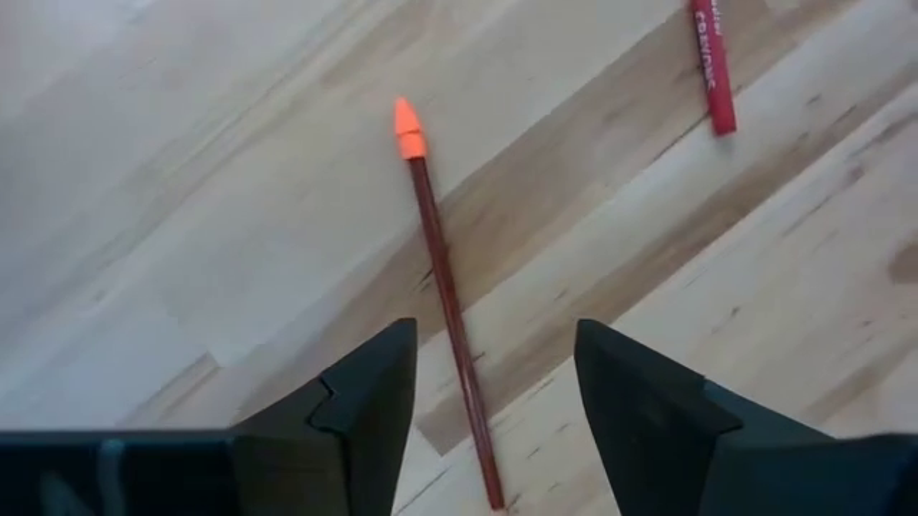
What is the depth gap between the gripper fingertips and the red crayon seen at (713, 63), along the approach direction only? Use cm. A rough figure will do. 11 cm
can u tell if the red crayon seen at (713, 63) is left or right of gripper Right
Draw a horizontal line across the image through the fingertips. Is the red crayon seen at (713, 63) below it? No
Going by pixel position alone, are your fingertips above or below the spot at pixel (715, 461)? Above
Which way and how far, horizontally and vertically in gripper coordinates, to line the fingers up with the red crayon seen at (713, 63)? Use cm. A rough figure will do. 9 cm right / 7 cm up
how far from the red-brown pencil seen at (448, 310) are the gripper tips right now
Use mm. 89 mm
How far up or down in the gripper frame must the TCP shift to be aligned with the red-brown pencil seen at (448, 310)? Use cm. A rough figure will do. 3 cm down
